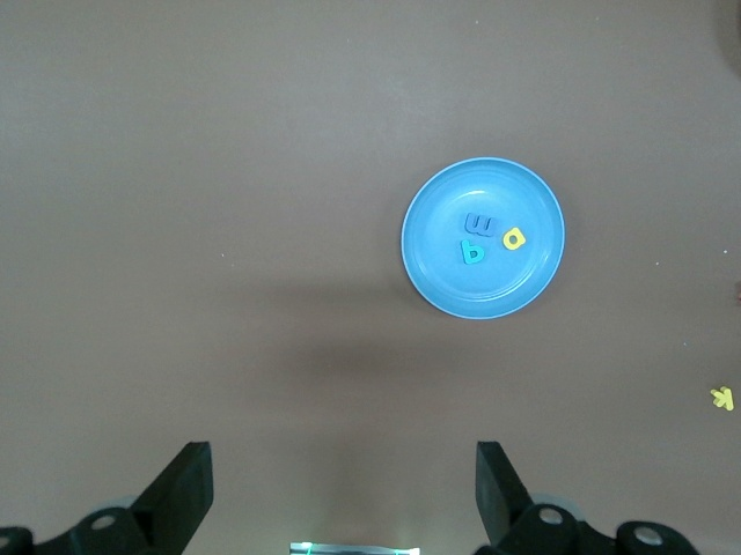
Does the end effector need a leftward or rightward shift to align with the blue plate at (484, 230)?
right
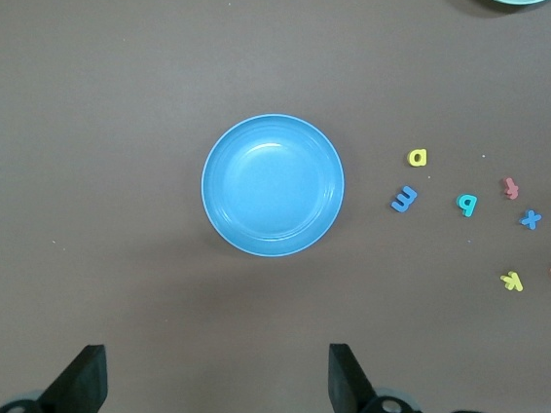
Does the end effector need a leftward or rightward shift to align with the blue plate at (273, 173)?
right
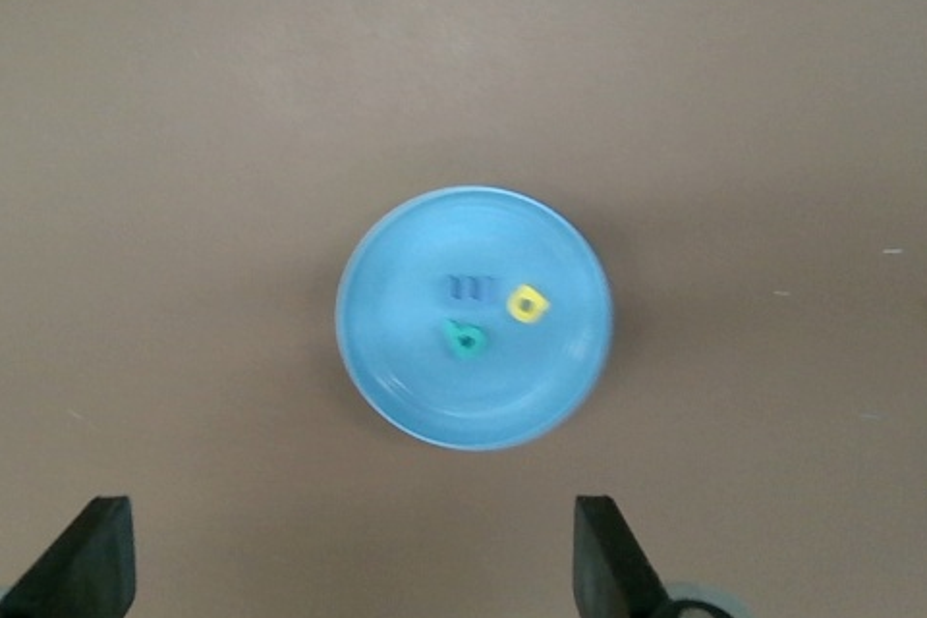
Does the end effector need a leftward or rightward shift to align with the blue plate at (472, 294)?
right
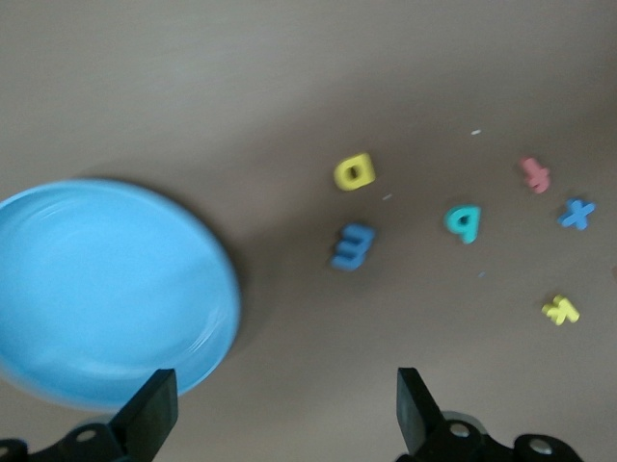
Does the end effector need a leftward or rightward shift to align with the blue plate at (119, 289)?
left
